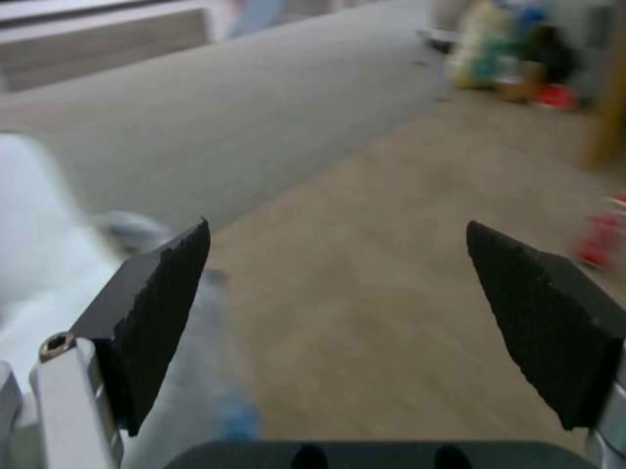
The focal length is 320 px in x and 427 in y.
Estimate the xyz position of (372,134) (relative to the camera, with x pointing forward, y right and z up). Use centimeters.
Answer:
(115.4, 22.4, 27.4)

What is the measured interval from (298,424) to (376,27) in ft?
9.202

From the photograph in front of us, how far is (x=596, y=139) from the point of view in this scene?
0.821 metres

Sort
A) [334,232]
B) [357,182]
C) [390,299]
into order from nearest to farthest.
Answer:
[390,299] < [334,232] < [357,182]

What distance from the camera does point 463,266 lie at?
2.112 feet

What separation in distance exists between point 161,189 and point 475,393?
0.956 meters

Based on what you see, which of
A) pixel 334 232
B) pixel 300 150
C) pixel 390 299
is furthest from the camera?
pixel 300 150

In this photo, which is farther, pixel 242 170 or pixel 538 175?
pixel 242 170

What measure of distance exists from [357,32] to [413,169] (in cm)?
199.7

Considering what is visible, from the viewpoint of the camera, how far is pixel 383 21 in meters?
2.891

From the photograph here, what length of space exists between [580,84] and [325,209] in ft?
3.546

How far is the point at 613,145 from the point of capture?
0.936 meters

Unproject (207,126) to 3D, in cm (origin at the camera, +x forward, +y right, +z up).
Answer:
(137.6, -46.5, 35.5)

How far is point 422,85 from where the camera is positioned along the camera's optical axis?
149.2cm

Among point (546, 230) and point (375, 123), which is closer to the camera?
point (546, 230)

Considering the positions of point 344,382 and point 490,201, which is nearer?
point 344,382

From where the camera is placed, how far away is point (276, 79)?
5.914ft

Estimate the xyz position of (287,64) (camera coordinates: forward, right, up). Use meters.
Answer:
(2.027, -0.159, 0.822)

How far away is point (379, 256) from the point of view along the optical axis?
2.274 ft

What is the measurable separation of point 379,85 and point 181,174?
100.6 centimetres

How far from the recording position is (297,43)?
2513mm

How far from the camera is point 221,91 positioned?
1731 mm

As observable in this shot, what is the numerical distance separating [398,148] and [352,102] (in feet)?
1.456
